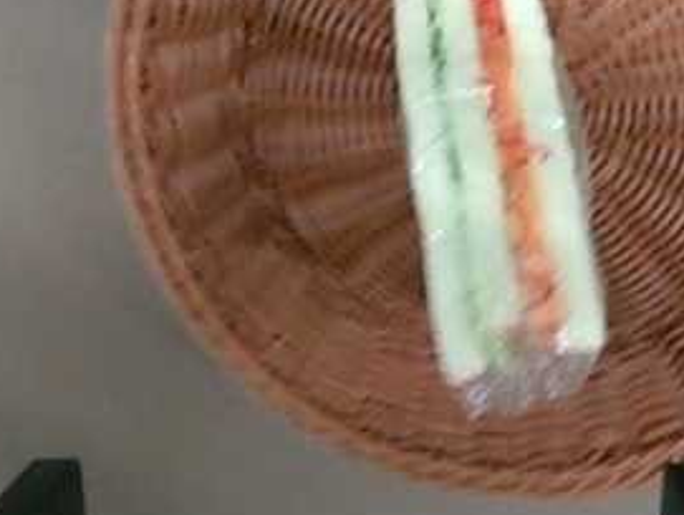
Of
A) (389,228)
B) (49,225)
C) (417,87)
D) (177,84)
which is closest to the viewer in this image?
(417,87)

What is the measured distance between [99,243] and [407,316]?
137 millimetres

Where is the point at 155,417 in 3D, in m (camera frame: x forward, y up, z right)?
(0.463, -0.071, -0.083)

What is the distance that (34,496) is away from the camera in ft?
0.465

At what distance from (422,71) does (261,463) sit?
0.221 m

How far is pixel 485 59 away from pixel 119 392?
24.4 centimetres

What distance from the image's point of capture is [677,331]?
38.3cm

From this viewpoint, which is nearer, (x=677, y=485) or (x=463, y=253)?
(x=677, y=485)

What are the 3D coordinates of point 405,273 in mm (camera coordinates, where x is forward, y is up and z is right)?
(400, -6, 26)

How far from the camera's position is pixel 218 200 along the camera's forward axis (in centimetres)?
38.5

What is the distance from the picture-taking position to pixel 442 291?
0.943 ft

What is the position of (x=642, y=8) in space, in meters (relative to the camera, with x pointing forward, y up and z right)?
(0.336, 0.089, 0.108)

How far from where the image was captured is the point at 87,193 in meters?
0.427

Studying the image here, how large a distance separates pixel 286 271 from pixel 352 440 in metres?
0.071

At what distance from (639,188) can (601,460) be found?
0.105m

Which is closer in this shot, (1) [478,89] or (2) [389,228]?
(1) [478,89]

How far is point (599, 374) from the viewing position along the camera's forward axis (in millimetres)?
394

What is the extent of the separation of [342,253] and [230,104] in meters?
0.075

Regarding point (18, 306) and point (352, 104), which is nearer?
point (352, 104)

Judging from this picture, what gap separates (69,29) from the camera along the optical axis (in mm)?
401

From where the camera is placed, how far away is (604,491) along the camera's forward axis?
372 mm

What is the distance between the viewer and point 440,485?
384mm

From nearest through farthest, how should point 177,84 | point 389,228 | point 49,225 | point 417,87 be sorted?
point 417,87
point 177,84
point 389,228
point 49,225
